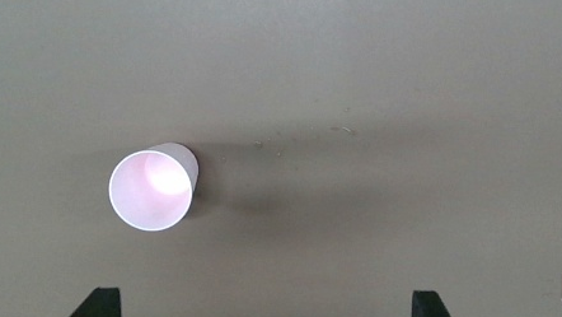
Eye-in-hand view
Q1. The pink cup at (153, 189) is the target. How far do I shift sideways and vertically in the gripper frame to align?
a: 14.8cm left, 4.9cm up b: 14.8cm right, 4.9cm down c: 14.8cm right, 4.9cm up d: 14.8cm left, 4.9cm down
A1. d: 14.8cm left, 4.9cm down

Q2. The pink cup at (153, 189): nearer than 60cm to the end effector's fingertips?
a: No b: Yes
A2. b: Yes

